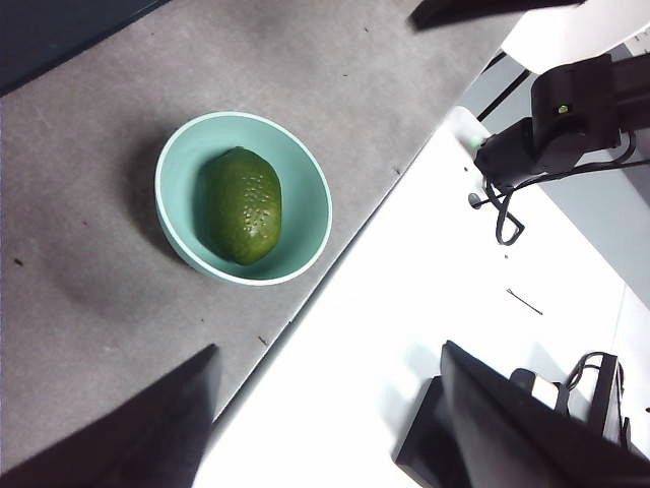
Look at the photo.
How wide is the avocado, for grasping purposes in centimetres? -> around 4.8 cm
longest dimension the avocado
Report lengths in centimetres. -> around 8.4 cm
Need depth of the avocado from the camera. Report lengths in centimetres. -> around 29.7 cm
